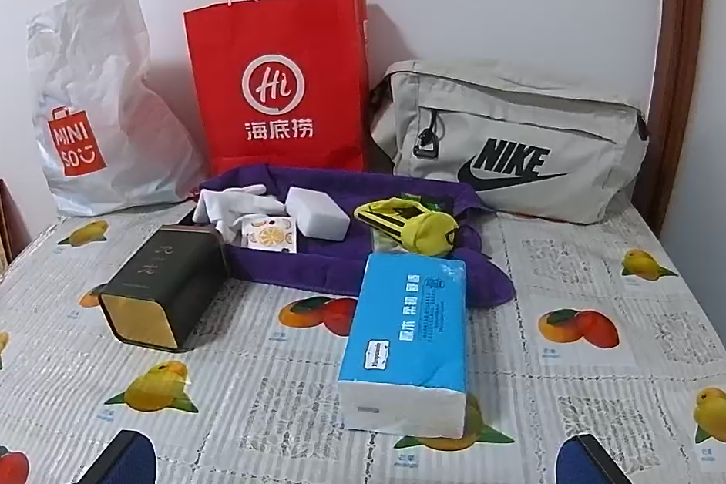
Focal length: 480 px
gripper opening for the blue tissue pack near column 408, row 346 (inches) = 3.4
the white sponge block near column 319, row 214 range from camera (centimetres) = 51.6
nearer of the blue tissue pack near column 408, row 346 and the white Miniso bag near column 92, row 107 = blue tissue pack
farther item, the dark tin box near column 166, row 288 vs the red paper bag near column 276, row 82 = red paper bag
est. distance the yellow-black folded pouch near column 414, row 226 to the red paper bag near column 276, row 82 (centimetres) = 30.2
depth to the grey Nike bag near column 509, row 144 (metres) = 0.546
